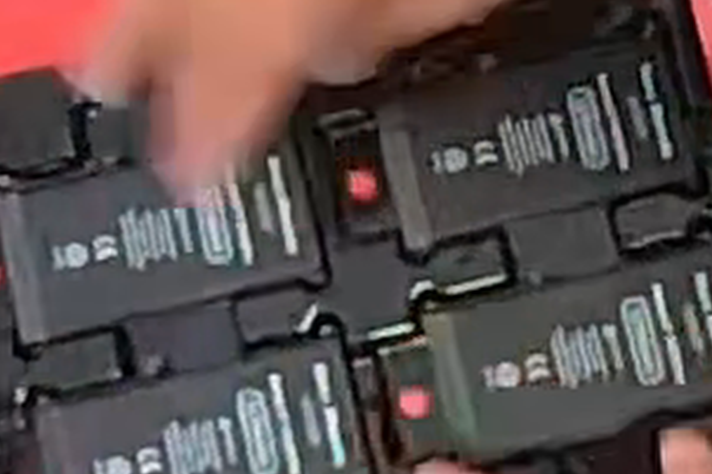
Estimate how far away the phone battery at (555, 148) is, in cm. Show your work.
Endpoints: (385, 178), (683, 101)
Real size ≈ 8.7 cm
Apparent size = √((683 - 385)² + (178 - 101)²) = 308 px
Focal length ≈ 1700 px
Depth = focal length · real size / apparent size = 1700 · 8.7 / 308 = 48.0 cm
